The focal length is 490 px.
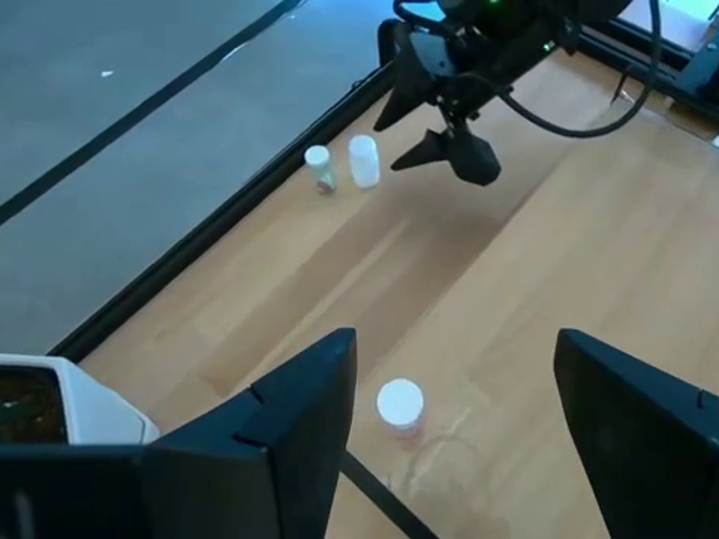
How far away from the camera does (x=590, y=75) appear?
25.61 inches

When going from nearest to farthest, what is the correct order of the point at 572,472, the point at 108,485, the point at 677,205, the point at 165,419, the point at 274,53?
1. the point at 108,485
2. the point at 572,472
3. the point at 677,205
4. the point at 165,419
5. the point at 274,53

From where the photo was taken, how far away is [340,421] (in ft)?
0.306

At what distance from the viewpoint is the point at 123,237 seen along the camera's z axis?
1.656 metres

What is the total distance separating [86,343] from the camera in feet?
1.744

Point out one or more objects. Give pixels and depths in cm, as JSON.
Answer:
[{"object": "white cap", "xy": [399, 404], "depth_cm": 27.2}]

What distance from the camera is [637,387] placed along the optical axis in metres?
0.071

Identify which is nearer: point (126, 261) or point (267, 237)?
point (267, 237)

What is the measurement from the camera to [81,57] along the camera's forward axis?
2.094 meters

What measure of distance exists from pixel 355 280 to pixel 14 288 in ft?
4.942

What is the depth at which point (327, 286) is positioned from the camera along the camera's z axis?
0.542 m

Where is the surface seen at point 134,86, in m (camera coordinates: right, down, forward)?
(-0.874, -0.718, 1.992)

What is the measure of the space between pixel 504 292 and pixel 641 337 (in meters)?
0.104

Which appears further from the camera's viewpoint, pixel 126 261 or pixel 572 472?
pixel 126 261

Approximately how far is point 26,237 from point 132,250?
1.237ft

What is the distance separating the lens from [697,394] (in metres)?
0.068

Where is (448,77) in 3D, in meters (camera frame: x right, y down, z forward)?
(0.080, -0.172, 0.428)

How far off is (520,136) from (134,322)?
50.9cm
